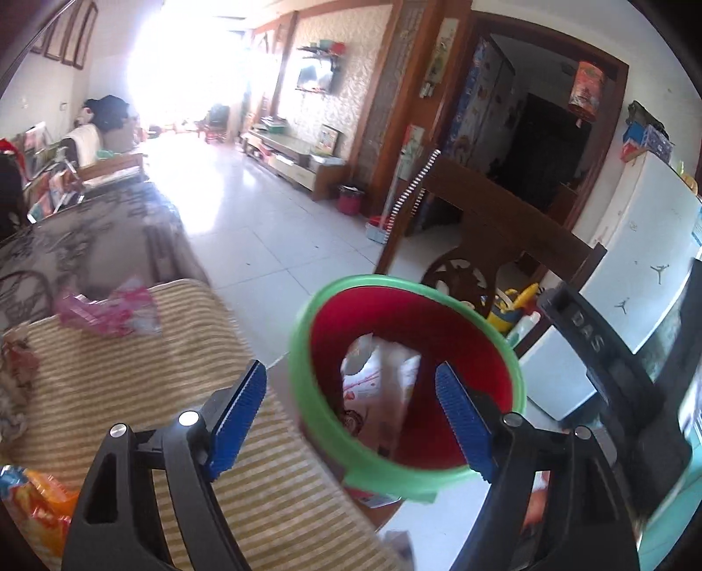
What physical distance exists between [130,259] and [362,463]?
418mm

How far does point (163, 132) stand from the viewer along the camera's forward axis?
3.313 meters

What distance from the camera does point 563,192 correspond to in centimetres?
189.9

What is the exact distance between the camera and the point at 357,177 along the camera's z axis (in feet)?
7.991

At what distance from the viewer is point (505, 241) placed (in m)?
0.432

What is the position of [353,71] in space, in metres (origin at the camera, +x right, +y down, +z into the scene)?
(0.027, -2.251, 2.031)

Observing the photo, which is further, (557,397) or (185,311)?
(557,397)

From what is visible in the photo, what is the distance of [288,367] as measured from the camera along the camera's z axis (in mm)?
203

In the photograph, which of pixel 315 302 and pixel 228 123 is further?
pixel 228 123

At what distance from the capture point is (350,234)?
2.114 metres

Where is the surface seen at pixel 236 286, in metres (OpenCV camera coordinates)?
(-0.631, -0.053, 1.400)

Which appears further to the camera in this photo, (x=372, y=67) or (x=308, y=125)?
(x=308, y=125)

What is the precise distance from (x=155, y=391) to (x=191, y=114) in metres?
5.341

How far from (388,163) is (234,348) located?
2251 millimetres

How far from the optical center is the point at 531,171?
271.0 centimetres

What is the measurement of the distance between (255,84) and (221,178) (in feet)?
7.601

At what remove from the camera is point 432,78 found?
5.026 feet

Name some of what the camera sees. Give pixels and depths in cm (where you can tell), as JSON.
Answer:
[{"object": "pink wrapper", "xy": [108, 308]}, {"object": "red bin", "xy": [406, 378]}, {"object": "striped cloth", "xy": [132, 374], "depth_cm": 19.7}, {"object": "pink-and-white snack bag", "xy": [380, 387]}, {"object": "orange packet", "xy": [37, 501]}]
